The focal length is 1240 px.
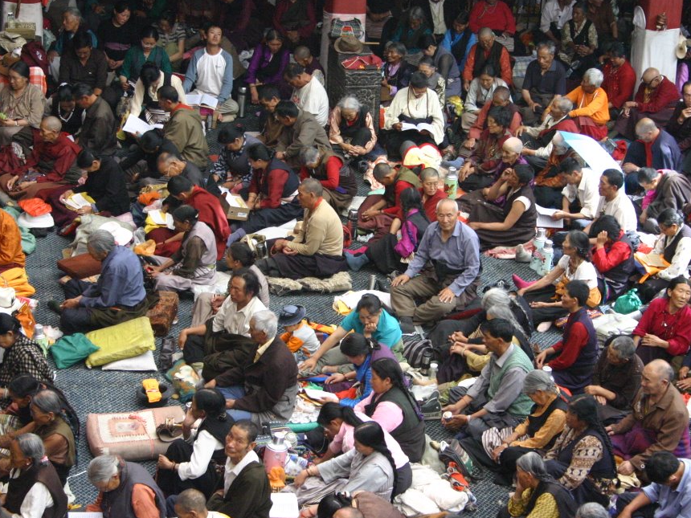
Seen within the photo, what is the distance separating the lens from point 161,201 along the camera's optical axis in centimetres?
1186

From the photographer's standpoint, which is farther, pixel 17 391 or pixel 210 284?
pixel 210 284

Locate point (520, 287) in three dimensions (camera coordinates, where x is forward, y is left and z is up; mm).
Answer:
(11019, -1556, -251)

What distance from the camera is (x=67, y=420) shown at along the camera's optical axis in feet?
27.7

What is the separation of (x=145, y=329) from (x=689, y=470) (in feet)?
14.2

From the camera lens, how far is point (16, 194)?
1206 cm

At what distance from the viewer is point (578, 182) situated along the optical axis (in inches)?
469

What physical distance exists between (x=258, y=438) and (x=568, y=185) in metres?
4.78

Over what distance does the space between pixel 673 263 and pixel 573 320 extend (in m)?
1.82

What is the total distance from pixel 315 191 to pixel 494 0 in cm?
561

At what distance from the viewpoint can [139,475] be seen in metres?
7.52

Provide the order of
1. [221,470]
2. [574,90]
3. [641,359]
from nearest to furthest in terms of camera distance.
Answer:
1. [221,470]
2. [641,359]
3. [574,90]

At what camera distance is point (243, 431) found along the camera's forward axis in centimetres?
757

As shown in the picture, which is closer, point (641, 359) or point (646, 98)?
point (641, 359)

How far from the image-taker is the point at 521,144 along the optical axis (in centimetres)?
1231

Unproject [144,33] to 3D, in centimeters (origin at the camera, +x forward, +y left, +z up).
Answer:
(1384, 226, 253)

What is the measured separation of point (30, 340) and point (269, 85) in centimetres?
537

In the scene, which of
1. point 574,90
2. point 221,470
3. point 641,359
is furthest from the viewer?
point 574,90

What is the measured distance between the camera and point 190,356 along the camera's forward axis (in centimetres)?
966

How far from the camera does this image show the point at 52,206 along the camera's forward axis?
1196cm

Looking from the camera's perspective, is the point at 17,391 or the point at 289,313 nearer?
the point at 17,391

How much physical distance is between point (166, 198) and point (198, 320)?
189cm

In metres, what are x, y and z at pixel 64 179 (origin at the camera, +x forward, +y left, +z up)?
(12.29, 2.80, 0.79)
